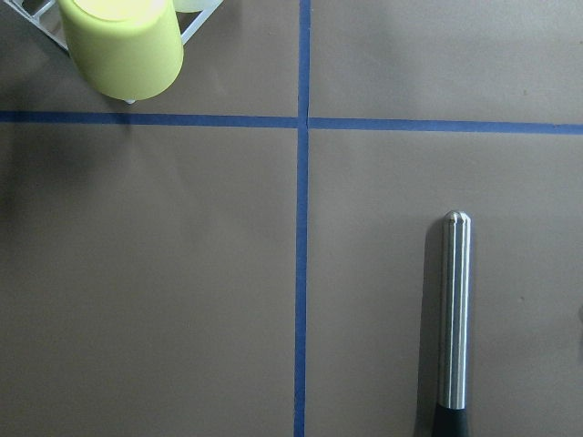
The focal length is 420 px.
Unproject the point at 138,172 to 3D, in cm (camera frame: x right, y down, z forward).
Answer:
(-13.5, -4.3, 37.3)

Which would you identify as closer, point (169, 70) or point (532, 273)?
point (169, 70)

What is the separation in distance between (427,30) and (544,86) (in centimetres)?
12.0

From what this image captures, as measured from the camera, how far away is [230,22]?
0.374 meters

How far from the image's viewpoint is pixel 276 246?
0.380 meters

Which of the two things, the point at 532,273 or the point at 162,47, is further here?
the point at 532,273

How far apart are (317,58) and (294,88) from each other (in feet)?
0.111

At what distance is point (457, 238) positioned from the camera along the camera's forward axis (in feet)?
1.219

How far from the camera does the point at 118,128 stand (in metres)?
0.371

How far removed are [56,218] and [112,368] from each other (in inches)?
5.55

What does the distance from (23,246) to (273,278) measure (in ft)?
0.723

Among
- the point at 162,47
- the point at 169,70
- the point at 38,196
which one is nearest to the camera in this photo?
the point at 162,47

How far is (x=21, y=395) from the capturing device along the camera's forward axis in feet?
1.216

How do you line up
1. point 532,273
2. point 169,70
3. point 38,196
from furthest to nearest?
1. point 532,273
2. point 38,196
3. point 169,70

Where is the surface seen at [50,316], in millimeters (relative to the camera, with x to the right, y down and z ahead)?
(-212, 84, 371)

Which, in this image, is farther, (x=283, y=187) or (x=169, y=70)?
(x=283, y=187)

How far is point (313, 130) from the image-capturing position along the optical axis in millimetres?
380

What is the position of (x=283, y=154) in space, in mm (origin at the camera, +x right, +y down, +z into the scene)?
(-7, -60, 379)

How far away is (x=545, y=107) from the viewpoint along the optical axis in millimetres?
390

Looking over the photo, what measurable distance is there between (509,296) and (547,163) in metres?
0.128

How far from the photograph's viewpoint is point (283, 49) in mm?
377

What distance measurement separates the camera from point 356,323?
1.263 feet

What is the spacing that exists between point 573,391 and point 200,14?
482mm
